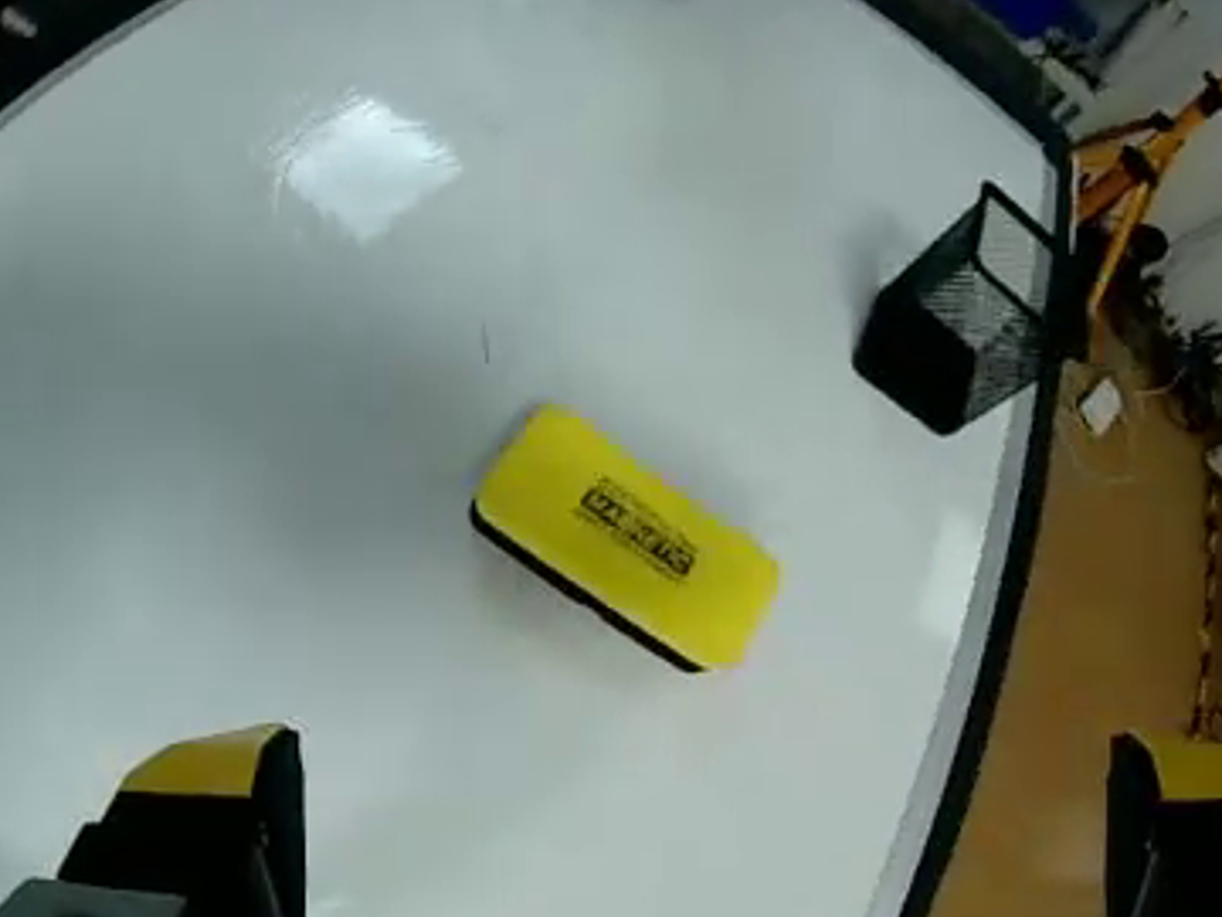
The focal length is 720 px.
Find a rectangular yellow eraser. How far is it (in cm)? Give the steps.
Location: (571, 504)
Opposite edges: (504, 455), (752, 633)
Size in pixels = √((752 - 504)² + (633 - 455)²) = 305 px
Physical size ≈ 10.8 cm
Distance = focal length · physical size / size in pixels = 720 · 10.8 / 305 = 25.5 cm
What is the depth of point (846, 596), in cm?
30.6
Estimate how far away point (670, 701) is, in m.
0.25
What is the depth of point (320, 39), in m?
0.31
